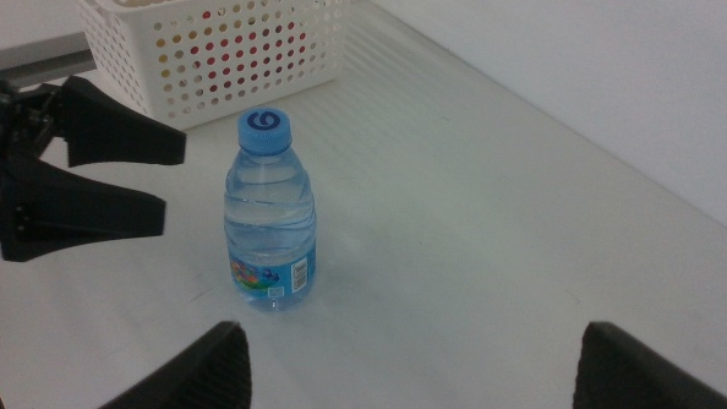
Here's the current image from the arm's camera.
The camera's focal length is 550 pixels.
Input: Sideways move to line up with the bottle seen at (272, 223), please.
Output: Maybe 8.4 cm left.
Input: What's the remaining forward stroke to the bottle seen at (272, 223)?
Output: Around 23.9 cm forward.
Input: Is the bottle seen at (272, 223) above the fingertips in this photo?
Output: Yes.
